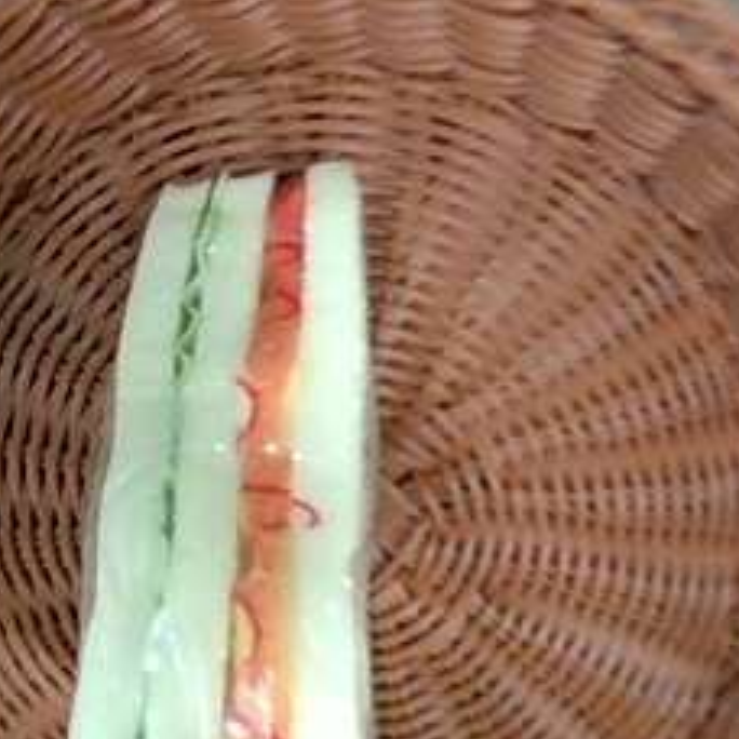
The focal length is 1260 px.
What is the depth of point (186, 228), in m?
0.279
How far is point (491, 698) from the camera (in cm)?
32.4
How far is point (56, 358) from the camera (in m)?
0.310
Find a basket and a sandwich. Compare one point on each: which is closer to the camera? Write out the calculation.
Basket: at (730, 348), depth ≈ 31.8 cm
Sandwich: at (234, 542), depth ≈ 23.3 cm
Compare the depths: 23.3 < 31.8
Answer: sandwich
